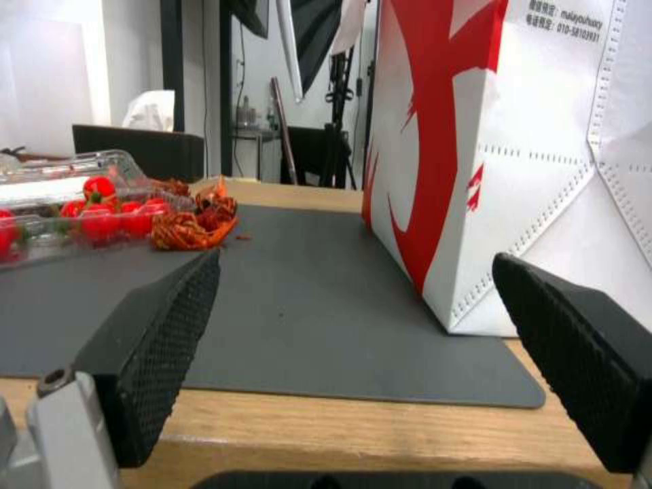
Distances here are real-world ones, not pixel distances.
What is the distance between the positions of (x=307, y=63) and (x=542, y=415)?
1299 mm

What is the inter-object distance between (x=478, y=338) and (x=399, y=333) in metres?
0.054

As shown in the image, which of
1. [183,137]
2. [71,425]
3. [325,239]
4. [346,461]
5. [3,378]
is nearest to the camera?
[71,425]

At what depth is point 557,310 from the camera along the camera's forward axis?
0.090m

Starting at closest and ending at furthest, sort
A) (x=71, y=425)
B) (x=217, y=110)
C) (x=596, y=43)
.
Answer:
1. (x=71, y=425)
2. (x=596, y=43)
3. (x=217, y=110)

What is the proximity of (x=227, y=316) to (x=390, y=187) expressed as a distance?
0.616 ft

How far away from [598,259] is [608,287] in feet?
0.062

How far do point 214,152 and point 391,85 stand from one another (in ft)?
3.721

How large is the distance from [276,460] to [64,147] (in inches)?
33.39

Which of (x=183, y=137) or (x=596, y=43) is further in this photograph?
(x=183, y=137)

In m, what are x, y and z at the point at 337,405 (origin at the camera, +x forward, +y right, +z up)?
(0.159, 0.005, -0.059)

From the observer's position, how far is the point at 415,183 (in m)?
0.275

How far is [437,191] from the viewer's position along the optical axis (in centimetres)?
24.0

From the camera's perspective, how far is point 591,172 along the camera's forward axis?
0.220 metres

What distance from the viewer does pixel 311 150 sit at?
2.740 m

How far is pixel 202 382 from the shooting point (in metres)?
0.167

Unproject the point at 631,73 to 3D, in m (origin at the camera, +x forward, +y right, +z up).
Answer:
(0.210, 0.197, 0.083)

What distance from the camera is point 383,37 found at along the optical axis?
34.3 centimetres

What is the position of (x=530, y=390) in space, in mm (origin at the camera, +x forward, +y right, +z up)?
(178, 112, -60)

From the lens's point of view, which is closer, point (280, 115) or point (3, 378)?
point (3, 378)

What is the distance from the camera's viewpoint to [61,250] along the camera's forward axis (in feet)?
0.965

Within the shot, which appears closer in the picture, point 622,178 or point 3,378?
point 3,378

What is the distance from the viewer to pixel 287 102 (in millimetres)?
2791
